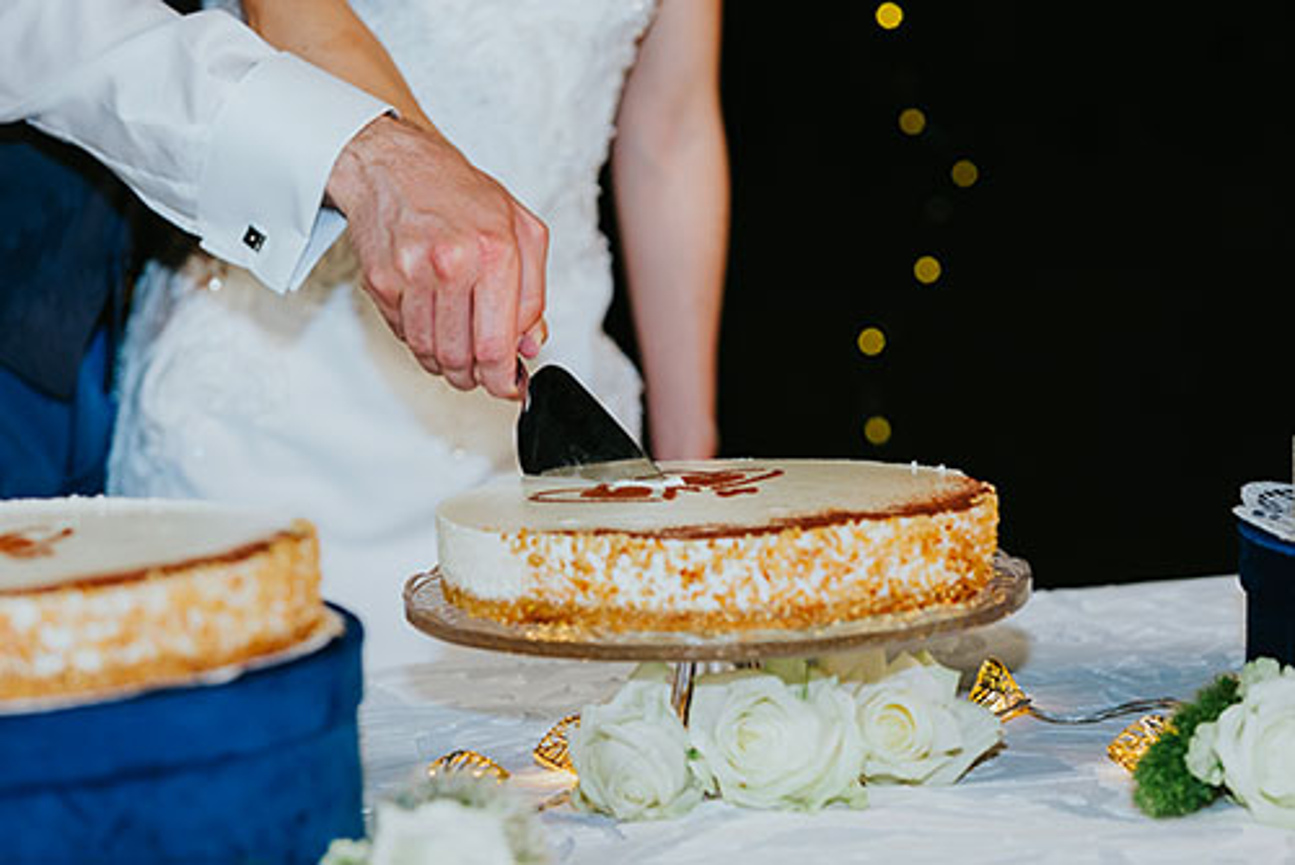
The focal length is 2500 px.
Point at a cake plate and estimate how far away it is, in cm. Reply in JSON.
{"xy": [710, 646], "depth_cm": 110.8}
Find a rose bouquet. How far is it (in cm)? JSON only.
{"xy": [778, 734], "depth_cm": 113.9}
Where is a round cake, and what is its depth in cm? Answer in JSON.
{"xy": [718, 545], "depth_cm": 113.3}
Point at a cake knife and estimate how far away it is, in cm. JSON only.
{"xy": [573, 431], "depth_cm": 132.1}
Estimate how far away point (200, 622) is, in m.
0.91
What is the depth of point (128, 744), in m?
0.89
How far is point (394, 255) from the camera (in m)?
1.29
